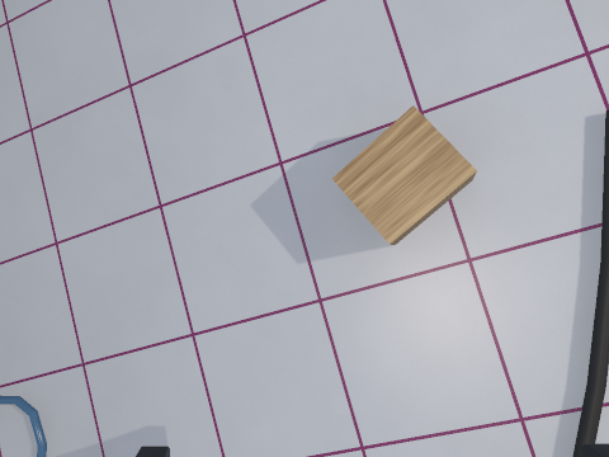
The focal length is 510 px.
Query: What depth would a depth sensor at the camera report for the block at x=405, y=175?
Options: 0.11 m | 0.07 m | 0.18 m
Result: 0.18 m
Query: What distance separates pixel x=434, y=74 from the camera?
Options: 0.41 m | 0.20 m | 0.84 m | 1.69 m
Result: 0.20 m
Query: How far is pixel x=458, y=108 from where the picture was taken?
Options: 0.20 m | 0.11 m | 0.37 m
Result: 0.20 m
Query: What distance is there between pixel x=237, y=319 and pixel x=277, y=217?
Options: 0.20 m | 0.05 m | 0.10 m
Result: 0.05 m
Query: Estimate how far from the lens pixel x=314, y=274 is.
Options: 0.77 m | 0.50 m | 0.21 m | 0.33 m
Result: 0.21 m
Query: Kindly provide the distance between pixel x=314, y=274 and the block at x=405, y=175.
Options: 0.09 m | 0.06 m
Result: 0.06 m
Query: Can you tell how far pixel x=237, y=319 is from the camera?
Options: 0.22 m | 0.11 m | 0.06 m
Result: 0.22 m
Query: From where this photo was taken, how far away is pixel x=168, y=251?
Options: 0.23 m | 0.45 m
Result: 0.23 m
